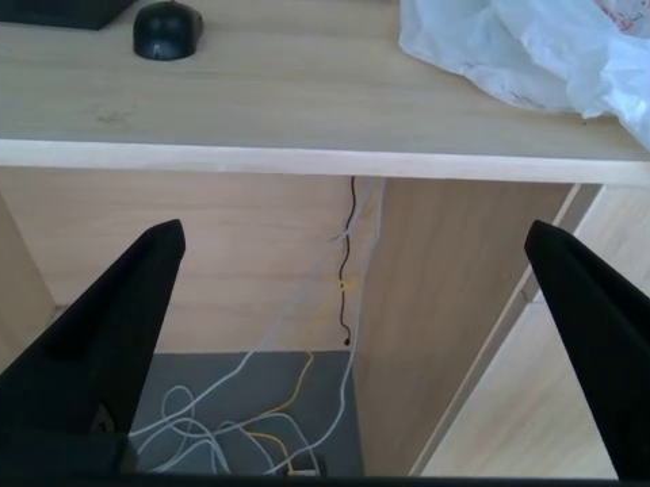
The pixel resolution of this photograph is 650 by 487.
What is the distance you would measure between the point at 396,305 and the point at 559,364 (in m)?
0.353

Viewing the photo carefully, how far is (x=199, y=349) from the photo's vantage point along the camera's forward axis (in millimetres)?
1209

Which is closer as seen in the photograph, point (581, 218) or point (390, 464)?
point (581, 218)

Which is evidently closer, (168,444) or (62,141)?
(62,141)

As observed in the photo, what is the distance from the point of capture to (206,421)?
1094mm

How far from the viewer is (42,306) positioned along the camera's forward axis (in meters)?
0.973

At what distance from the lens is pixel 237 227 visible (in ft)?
3.033

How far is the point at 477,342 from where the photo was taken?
1.649 feet

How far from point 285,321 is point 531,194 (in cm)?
83.9

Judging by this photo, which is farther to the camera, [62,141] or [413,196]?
[413,196]

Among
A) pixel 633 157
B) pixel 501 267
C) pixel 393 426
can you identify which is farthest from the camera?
pixel 393 426

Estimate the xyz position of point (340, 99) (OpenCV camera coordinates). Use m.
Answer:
(0.012, -0.108, 0.341)

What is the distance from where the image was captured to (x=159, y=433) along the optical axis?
1.065 metres

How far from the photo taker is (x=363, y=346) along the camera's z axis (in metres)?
1.061

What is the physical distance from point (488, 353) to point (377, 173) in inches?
11.34

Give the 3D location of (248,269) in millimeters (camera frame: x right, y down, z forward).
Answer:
(-171, 60, 1013)

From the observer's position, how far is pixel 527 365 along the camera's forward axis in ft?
1.557

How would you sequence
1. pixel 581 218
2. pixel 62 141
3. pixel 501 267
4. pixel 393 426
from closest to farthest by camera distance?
pixel 62 141 → pixel 581 218 → pixel 501 267 → pixel 393 426

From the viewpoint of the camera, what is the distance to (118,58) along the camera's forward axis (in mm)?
369

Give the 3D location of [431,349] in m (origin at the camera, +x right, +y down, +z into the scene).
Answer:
(0.152, 0.152, 0.639)

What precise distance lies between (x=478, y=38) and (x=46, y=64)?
33.6cm

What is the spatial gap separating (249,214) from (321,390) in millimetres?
532

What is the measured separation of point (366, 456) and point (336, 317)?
0.333 m
